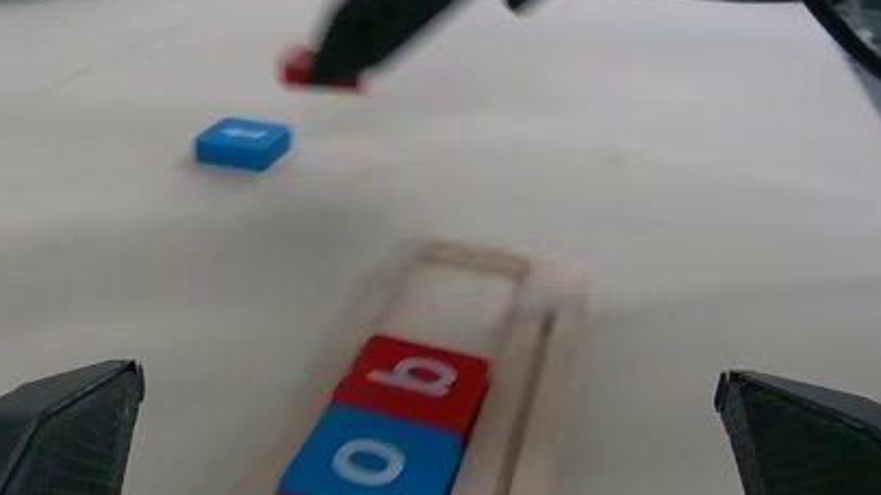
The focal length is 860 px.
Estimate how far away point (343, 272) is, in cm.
28.8
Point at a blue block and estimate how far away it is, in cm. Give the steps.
Position in the image: (246, 144)
Endpoints: (194, 144), (291, 144)
Apparent size = 291 − 194 = 97 px
Actual size ≈ 4.1 cm
Distance from the camera = focal length × actual size ÷ apparent size = 860 × 4.1 ÷ 97 = 36.4 cm
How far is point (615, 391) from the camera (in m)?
0.24
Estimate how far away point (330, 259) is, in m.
0.29
